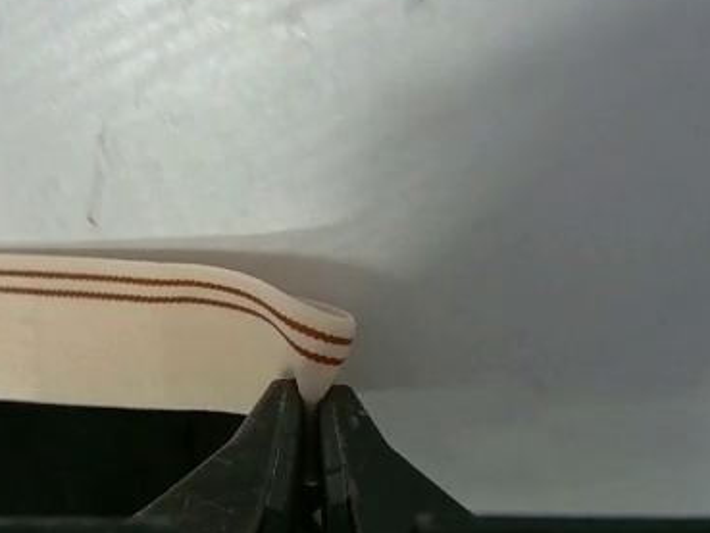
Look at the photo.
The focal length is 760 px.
**Question:** I'd like the distance from the camera to the waistband seen at (49,337).
**Answer:** 158 mm.

**Question:** I'd like the distance from the camera to the spot at (560,424).
**Answer:** 150 mm.

**Question:** I'd like the distance from the camera to the spot at (72,52).
**Answer:** 135 mm.

**Question:** I'd like the distance from the camera to the spot at (551,478).
**Answer:** 155 mm.

**Question:** I'd like the distance from the camera to the spot at (614,383).
**Answer:** 144 mm.

